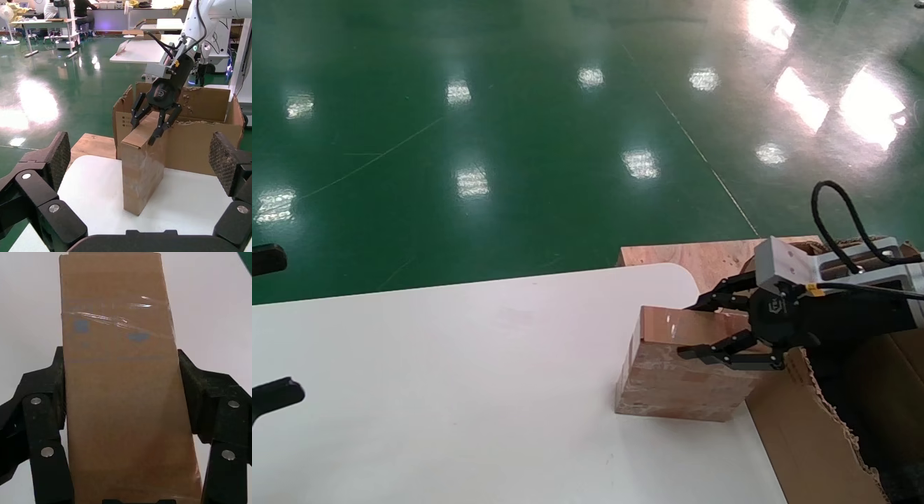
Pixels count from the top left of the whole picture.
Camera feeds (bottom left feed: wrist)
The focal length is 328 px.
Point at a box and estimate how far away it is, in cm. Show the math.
Position in the image: (121, 388)
Edges: (66, 383), (181, 377)
Size in pixels = sqrt((181 - 66)^2 + (383 - 377)^2) = 115 px
Real size: about 4.9 cm
Distance = focal length * real size / size in pixels = 328 * 4.9 / 115 = 14.0 cm
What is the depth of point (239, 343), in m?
0.397
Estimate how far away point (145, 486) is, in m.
0.125
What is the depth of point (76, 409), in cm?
13.4
